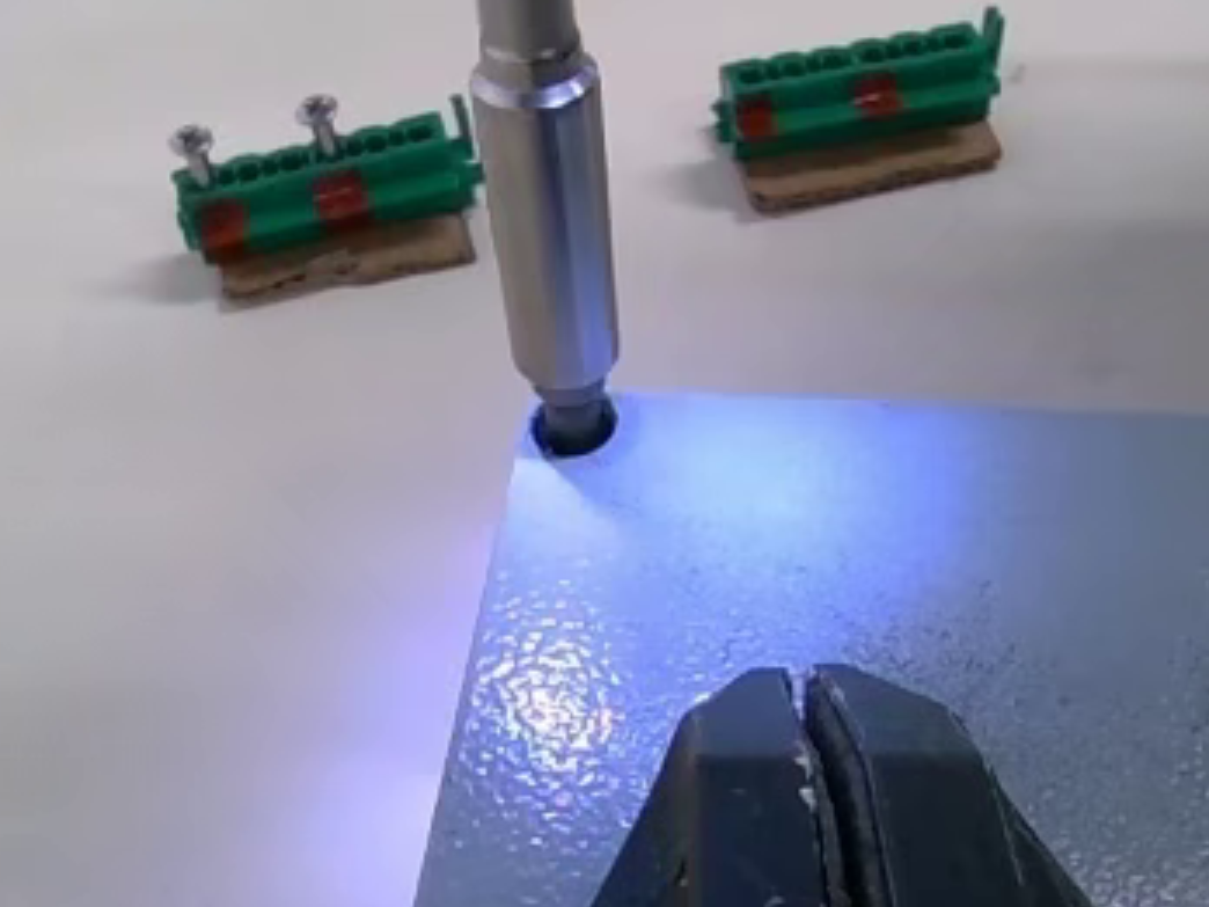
Question: Where would you grab the grey square plastic lid, its left or right side, to pull it out toward the nearest side edge of the image?
Answer: Right.

Question: Towing the grey square plastic lid and the small green terminal block near (925, 78) away from the lens together, is the grey square plastic lid the trailing one?
Answer: Yes.

Question: Sorting items by how far they are from the camera, closest first, does the grey square plastic lid come after the small green terminal block near (925, 78)?
Answer: No.

Question: If pixel rows were numbered from the bottom of the photo upward, which of the small green terminal block near (925, 78) or the grey square plastic lid would sit on a lower-numbered row?
Answer: The grey square plastic lid.

Question: Pushed sideways the short way to the frame's border, which border does the grey square plastic lid hit, left or right?
Answer: Right.

